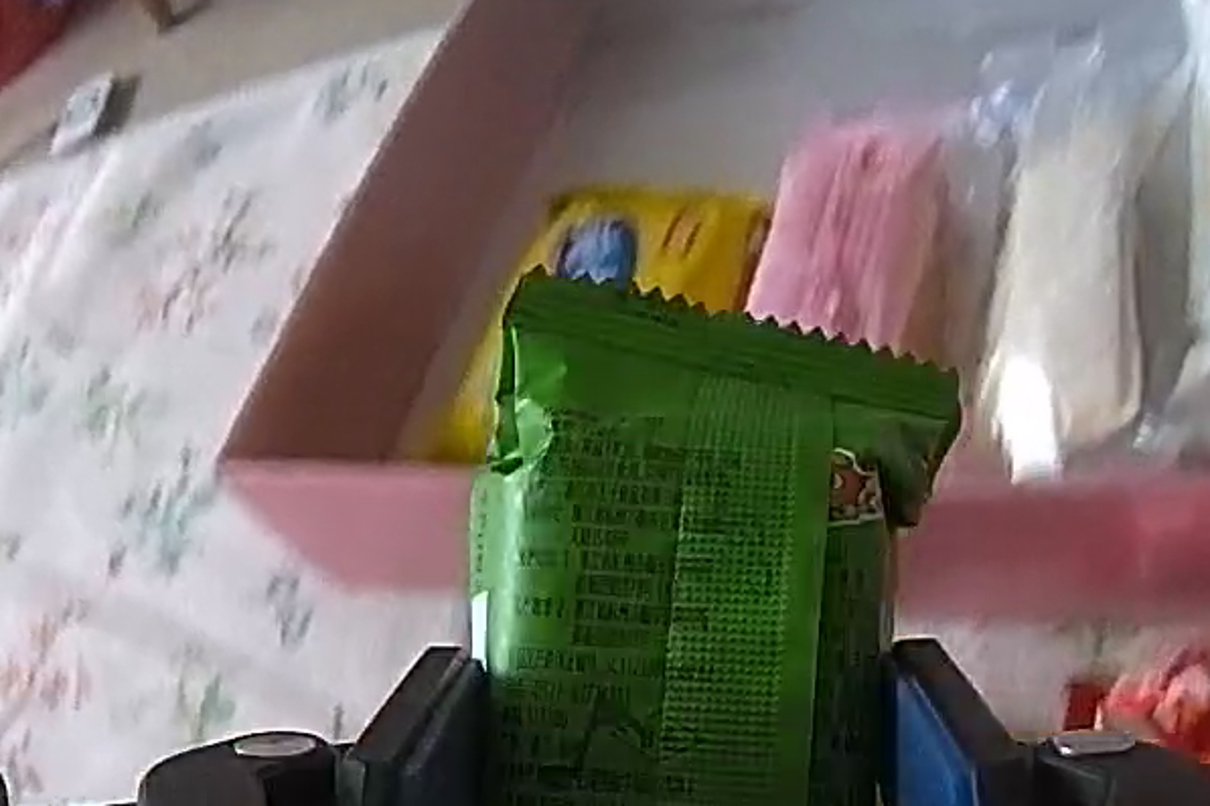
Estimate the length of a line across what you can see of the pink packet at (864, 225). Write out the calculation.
Real size ≈ 3.7 cm
Edges: (772, 204), (938, 243)
Size in pixels = √((938 - 772)² + (243 - 204)²) = 171 px
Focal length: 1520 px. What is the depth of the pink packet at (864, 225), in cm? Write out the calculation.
Distance = focal length × real size / size in pixels = 1520 × 3.7 / 171 = 32.9 cm
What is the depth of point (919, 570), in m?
0.259
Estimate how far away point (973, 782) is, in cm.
9.3
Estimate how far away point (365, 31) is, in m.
1.218
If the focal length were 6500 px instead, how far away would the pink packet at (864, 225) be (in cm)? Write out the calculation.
Distance = focal length × real size / size in pixels = 6500 × 3.7 / 171 = 140.6 cm
